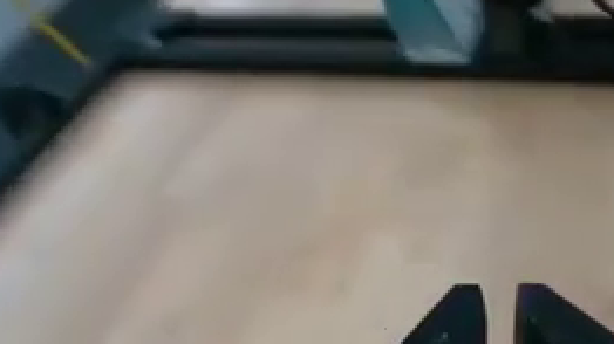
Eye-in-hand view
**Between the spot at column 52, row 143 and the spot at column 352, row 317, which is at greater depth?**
The spot at column 52, row 143.

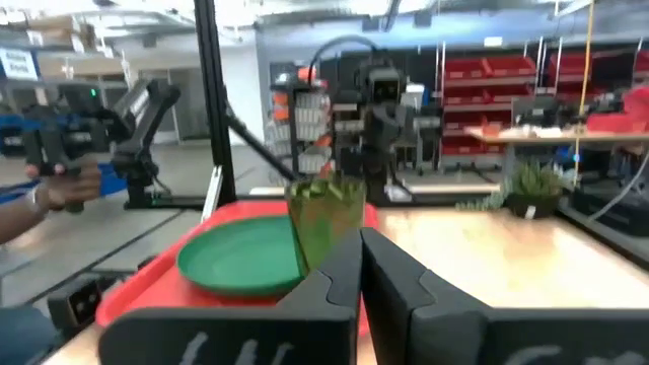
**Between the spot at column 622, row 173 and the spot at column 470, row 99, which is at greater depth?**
The spot at column 470, row 99.

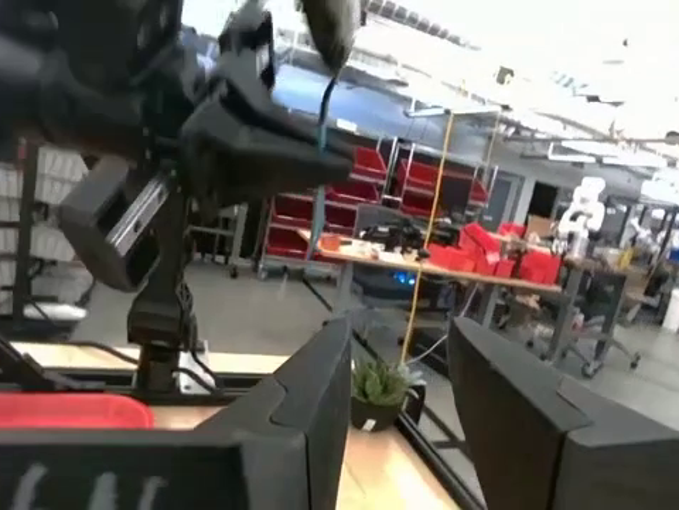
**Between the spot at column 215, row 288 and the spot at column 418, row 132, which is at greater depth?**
The spot at column 418, row 132.

